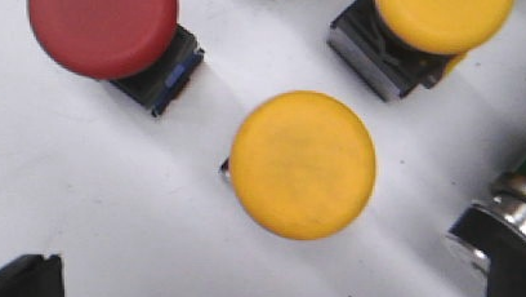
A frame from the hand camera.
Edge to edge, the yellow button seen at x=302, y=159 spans 4 cm.
